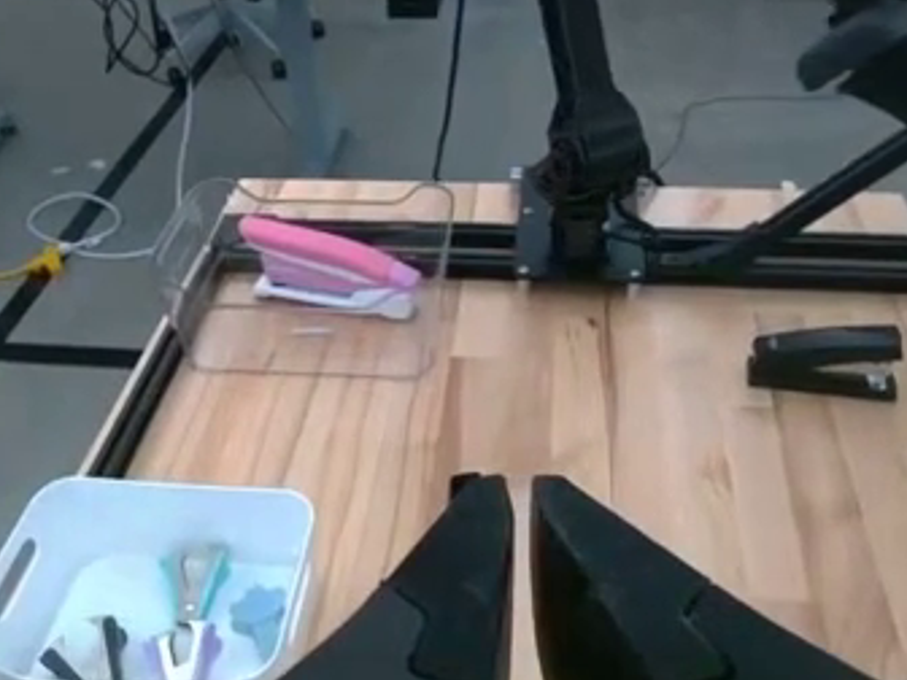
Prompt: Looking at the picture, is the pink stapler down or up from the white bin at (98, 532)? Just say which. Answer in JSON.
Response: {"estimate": "up"}

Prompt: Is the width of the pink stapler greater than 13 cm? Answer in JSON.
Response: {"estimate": false}

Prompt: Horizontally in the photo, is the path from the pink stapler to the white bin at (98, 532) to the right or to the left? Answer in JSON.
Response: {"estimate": "left"}

